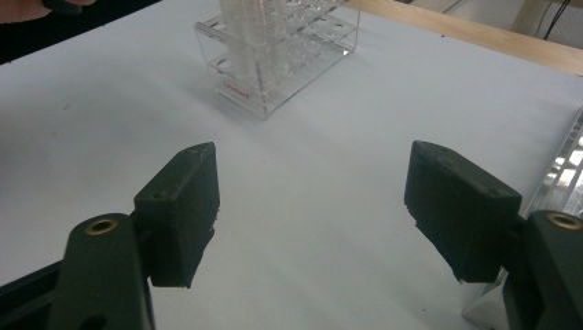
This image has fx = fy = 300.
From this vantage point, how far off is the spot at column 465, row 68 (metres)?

0.324 metres.

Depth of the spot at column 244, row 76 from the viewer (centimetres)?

26.6 centimetres.

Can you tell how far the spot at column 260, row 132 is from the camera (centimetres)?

27.8 centimetres.

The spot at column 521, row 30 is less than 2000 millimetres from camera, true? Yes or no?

Yes.

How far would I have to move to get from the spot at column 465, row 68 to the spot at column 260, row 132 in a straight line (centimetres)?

23.6 centimetres.

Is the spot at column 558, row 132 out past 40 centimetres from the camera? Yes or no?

No.

